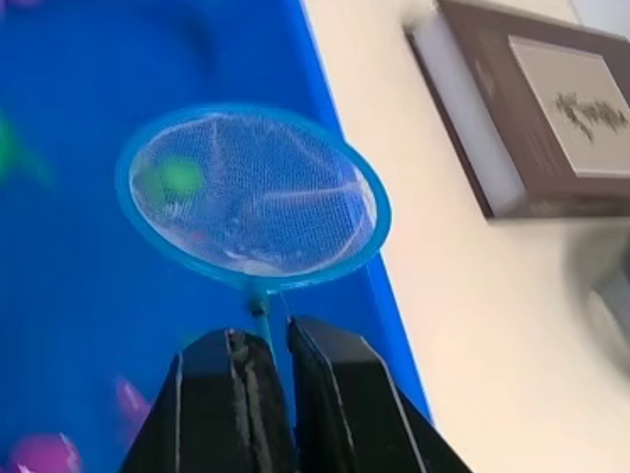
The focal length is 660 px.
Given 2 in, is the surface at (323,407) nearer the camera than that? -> no
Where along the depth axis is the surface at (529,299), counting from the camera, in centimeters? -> It's 45.5 cm away.
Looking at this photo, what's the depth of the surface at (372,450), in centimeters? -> Around 6.5 cm.
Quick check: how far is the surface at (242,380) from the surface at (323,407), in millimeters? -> Straight line: 10 mm.
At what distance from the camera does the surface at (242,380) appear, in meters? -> Depth: 0.074 m.
